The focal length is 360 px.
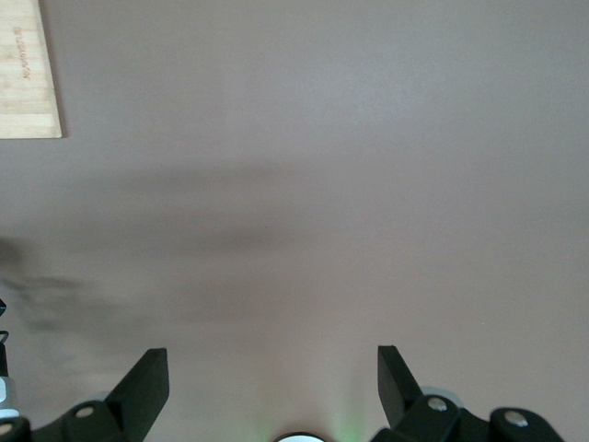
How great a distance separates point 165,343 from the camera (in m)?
0.65

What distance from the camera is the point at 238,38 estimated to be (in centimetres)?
51.7

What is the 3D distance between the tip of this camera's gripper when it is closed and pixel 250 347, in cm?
52.2

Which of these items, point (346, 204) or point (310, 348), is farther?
point (310, 348)

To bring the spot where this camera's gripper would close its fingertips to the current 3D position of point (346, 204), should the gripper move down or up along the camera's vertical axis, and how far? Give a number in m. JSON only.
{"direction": "up", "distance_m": 0.088}

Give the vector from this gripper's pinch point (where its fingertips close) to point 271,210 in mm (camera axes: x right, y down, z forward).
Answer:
(-31, -79, 420)

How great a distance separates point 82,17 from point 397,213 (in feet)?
1.83

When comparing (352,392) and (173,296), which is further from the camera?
(352,392)

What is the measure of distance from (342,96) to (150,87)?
0.29m

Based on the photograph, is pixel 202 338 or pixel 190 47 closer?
pixel 190 47

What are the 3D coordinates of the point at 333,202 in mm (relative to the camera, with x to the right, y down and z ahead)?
(60, -33, 579)

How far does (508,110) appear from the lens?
0.54 metres

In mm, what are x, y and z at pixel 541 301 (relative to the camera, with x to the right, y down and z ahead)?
(430, 139, 620)

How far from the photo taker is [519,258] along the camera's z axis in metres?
0.60

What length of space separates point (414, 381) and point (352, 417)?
0.66m

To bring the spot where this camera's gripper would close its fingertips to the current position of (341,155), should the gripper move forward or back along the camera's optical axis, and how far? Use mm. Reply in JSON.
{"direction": "forward", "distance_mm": 395}

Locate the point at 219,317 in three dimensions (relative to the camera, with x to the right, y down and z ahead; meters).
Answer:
(-0.138, 0.169, 0.636)

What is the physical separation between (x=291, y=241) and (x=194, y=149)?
214 millimetres

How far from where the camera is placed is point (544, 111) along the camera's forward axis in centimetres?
53.7

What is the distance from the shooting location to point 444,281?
2.011 ft

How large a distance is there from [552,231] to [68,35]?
81.7 cm

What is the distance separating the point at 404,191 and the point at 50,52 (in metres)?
0.58

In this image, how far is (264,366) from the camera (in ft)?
2.17

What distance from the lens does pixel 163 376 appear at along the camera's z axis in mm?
147

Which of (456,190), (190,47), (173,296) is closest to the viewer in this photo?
(190,47)

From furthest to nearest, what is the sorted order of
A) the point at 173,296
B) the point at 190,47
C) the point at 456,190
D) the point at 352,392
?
the point at 352,392, the point at 173,296, the point at 456,190, the point at 190,47

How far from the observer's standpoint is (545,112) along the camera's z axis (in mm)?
538
